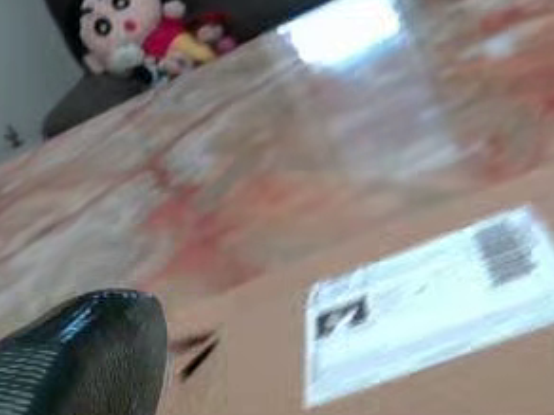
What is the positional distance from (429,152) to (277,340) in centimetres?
17.5

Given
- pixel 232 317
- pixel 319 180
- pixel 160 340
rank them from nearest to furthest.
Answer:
1. pixel 160 340
2. pixel 232 317
3. pixel 319 180

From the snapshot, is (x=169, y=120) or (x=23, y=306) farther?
(x=169, y=120)

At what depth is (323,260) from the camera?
0.370 m

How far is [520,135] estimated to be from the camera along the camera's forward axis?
1.334ft

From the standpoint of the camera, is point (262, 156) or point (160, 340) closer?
point (160, 340)

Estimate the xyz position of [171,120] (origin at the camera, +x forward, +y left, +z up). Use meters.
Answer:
(0.780, 0.103, 0.085)

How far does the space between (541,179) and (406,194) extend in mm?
85

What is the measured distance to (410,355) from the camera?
0.265 metres

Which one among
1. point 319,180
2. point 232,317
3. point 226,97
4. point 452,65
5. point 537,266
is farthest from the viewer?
point 226,97

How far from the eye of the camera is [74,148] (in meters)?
0.860

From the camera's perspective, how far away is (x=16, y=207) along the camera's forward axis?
2.483 feet

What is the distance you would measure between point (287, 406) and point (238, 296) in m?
0.109

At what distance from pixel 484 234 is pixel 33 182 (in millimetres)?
594

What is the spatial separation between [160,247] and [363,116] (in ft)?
0.549

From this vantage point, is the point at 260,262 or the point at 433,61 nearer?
the point at 260,262

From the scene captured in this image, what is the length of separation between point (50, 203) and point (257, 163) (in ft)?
0.810

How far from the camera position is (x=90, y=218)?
2.054ft

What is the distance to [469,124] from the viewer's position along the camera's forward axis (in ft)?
1.472

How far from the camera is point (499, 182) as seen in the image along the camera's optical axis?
373mm

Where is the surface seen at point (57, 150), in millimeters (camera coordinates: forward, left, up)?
(890, 242, 62)

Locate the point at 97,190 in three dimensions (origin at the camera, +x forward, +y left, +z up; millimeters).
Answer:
(684, 153, 13)

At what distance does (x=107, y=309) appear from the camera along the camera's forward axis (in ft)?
0.299
